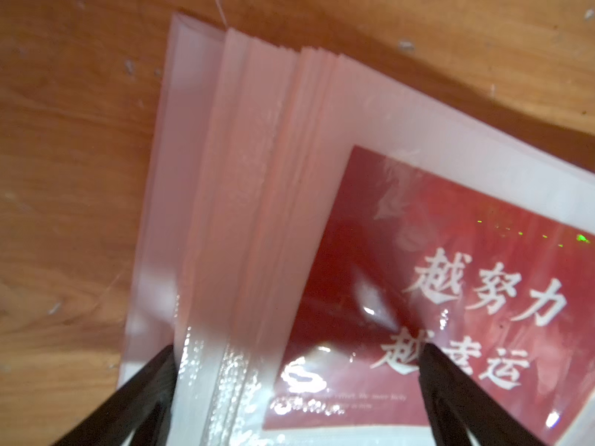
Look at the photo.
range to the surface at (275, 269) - 9 centimeters
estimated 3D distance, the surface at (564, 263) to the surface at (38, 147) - 20 centimeters
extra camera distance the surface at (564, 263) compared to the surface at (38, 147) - 4 centimeters
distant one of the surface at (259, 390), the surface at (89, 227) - the surface at (259, 390)
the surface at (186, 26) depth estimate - 7 centimeters
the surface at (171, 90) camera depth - 7 centimeters
